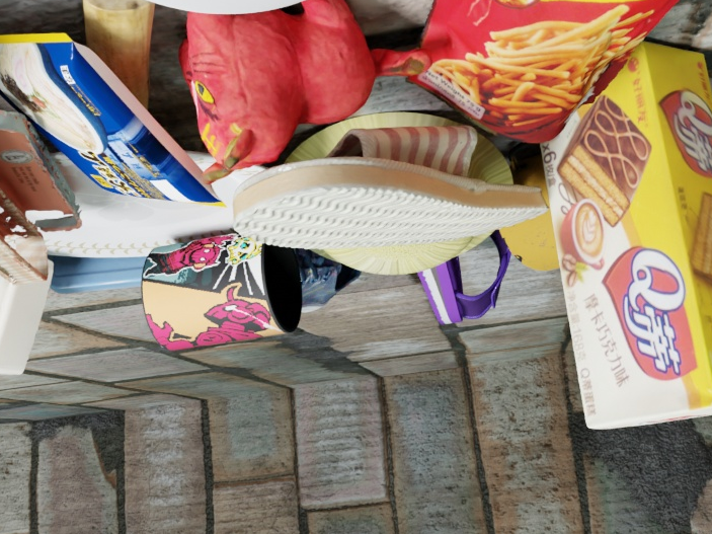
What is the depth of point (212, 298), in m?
0.693
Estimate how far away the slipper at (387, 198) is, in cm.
57.4
